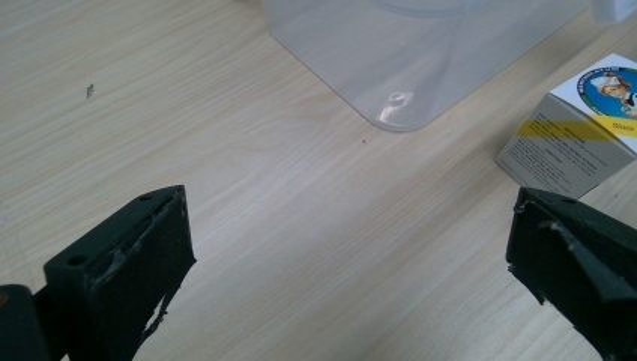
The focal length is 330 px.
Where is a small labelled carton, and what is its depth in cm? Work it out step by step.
Pixel: (571, 146)
Edge pixels: (551, 90), (609, 174)
Span in the image = √((609 - 551)² + (174 - 90)²) = 102 px
Actual span ≈ 4.5 cm
Depth = focal length · actual span / span in the image = 330 · 4.5 / 102 = 14.6 cm
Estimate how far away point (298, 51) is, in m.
0.26
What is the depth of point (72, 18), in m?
0.31
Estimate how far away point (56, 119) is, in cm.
25.0
